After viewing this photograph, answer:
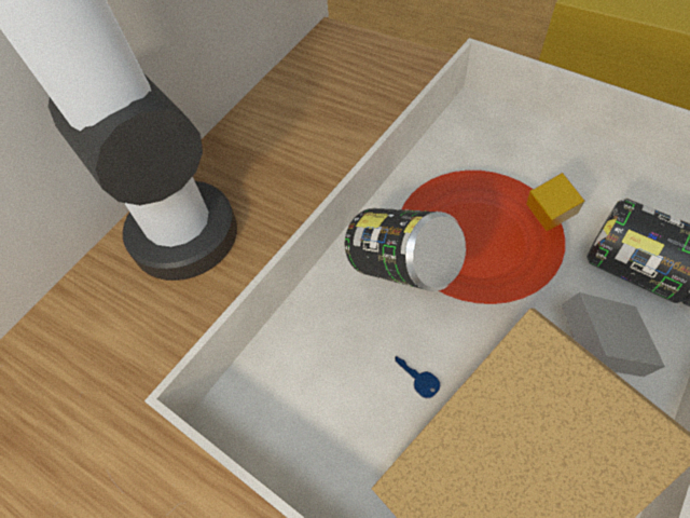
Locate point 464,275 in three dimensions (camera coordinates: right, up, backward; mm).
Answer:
(133, -19, -560)

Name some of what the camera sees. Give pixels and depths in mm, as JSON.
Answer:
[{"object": "can", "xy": [406, 246], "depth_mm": 446}, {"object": "box", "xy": [612, 334], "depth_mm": 444}, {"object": "key", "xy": [421, 380], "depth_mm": 499}, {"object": "cube", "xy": [554, 202], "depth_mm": 543}]

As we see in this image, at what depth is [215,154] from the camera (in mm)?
696

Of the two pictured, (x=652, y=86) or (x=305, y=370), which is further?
(x=652, y=86)

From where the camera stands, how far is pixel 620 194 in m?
0.615

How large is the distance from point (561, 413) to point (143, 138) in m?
0.397

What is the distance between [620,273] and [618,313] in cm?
7.0

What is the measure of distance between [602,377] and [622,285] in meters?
0.240

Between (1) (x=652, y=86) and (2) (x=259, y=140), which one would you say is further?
(1) (x=652, y=86)

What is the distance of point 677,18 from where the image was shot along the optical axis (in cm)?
141.9

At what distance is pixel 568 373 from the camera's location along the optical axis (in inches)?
14.11

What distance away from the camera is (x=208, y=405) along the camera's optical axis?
501 millimetres

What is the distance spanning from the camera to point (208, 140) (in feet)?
2.337

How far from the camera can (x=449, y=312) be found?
542 millimetres

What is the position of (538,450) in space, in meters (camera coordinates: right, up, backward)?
(0.140, -0.138, -0.363)

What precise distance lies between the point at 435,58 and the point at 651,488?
2.134 ft

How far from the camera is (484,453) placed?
0.379m

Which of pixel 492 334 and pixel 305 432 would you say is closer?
pixel 305 432
